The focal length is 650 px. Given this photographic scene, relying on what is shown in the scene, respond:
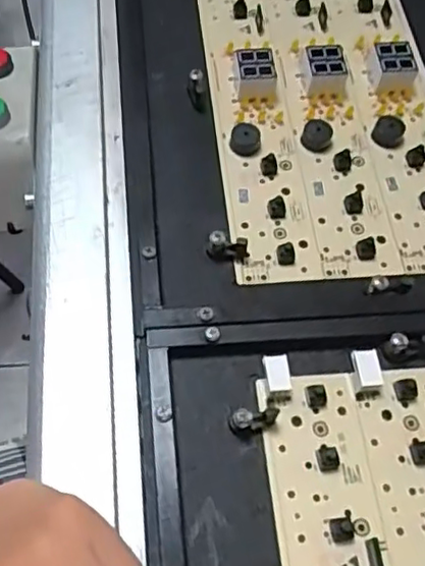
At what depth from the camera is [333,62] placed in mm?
380

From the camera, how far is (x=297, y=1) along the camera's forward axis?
0.43 m

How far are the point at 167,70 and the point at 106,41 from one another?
0.145ft

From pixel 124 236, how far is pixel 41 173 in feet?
0.20

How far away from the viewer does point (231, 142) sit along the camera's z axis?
0.37 meters

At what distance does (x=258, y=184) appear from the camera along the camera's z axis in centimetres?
36.0

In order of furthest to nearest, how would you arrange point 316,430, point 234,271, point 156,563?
1. point 234,271
2. point 316,430
3. point 156,563

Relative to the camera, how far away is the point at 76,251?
32.2 centimetres

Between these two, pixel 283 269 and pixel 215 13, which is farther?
pixel 215 13

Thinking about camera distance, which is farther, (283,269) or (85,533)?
(283,269)

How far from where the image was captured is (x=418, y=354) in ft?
1.04

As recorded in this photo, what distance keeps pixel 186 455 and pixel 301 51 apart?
0.843 ft

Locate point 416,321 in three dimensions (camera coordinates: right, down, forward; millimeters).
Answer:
(95, 17, 319)

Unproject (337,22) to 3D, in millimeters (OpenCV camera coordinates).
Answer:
(81, -170, 424)

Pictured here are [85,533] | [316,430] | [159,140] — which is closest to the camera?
[85,533]

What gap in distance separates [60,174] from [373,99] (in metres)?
0.19

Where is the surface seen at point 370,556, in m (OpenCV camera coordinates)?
(0.063, 0.110, 0.279)

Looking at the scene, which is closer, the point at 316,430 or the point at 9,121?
the point at 316,430

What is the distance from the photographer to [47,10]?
40.8 centimetres

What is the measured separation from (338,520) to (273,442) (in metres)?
0.04

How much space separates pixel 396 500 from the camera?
0.952 ft

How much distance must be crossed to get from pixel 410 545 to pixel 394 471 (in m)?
0.03

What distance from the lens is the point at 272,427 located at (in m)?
0.30
